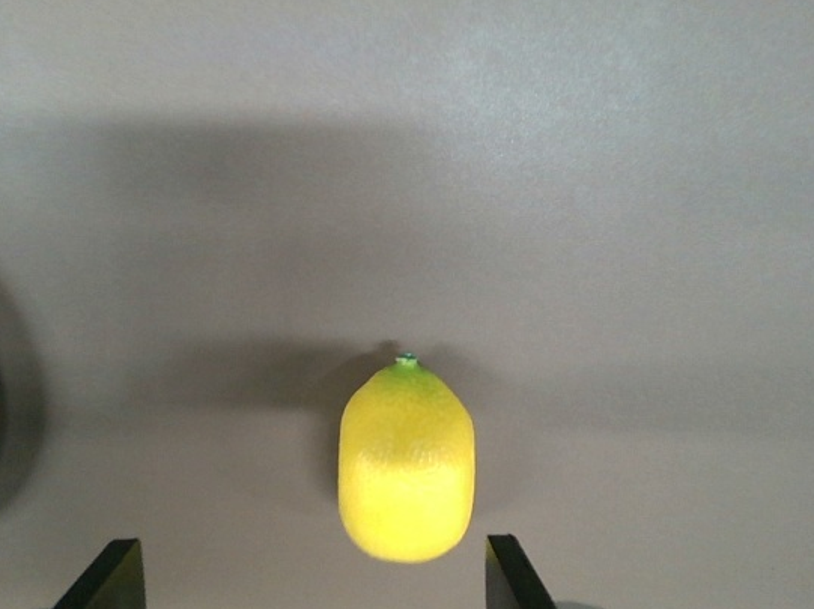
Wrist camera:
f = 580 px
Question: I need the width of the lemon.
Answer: 5.3 centimeters

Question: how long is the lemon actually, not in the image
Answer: 8.5 centimeters

